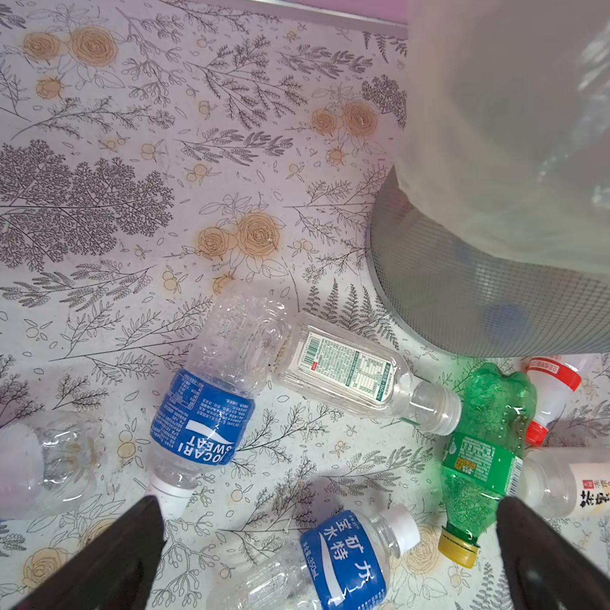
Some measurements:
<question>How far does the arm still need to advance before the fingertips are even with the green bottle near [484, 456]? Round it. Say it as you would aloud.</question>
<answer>Fifteen centimetres</answer>
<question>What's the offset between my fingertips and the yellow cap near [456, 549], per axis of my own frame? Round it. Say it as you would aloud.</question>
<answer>Ten centimetres to the right, then twenty centimetres down, then eleven centimetres forward</answer>
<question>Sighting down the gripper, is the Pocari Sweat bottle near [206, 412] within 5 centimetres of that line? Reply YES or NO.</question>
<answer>NO</answer>
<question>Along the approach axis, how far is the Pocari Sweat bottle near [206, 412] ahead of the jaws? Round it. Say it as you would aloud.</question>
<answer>Twelve centimetres</answer>
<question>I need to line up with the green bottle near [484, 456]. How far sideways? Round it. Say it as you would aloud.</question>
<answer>Thirteen centimetres to the right</answer>
